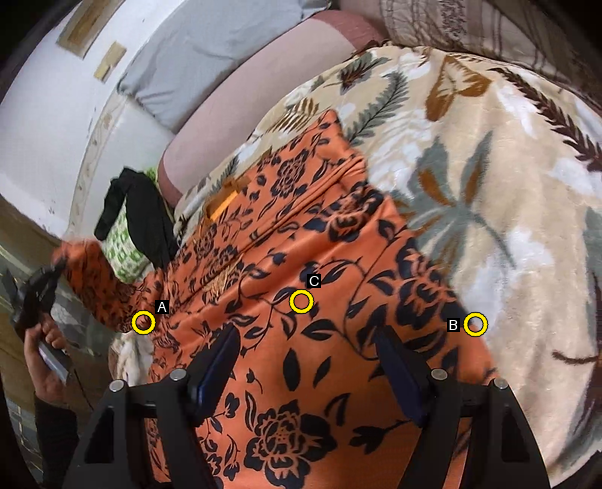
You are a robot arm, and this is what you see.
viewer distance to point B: 0.104 m
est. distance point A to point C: 0.385 m
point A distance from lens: 0.380 m
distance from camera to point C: 0.197 m
